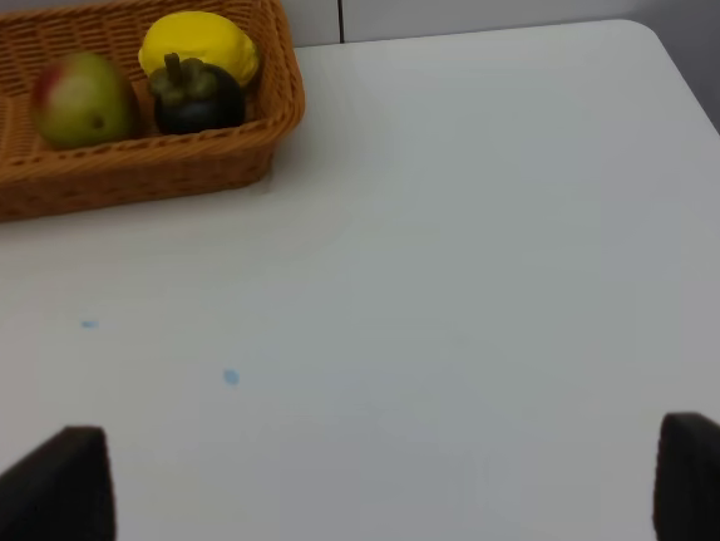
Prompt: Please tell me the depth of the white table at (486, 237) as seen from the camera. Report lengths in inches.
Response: Approximately 19.8 in

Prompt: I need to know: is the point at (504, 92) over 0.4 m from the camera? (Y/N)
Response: Y

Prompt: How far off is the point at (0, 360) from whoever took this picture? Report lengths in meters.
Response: Approximately 0.451 m

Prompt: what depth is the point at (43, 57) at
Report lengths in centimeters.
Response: Approximately 61.6 cm

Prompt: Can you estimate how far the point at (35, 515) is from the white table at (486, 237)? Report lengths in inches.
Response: Approximately 16.9 in

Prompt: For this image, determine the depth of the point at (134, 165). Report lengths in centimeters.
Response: Approximately 48.7 cm

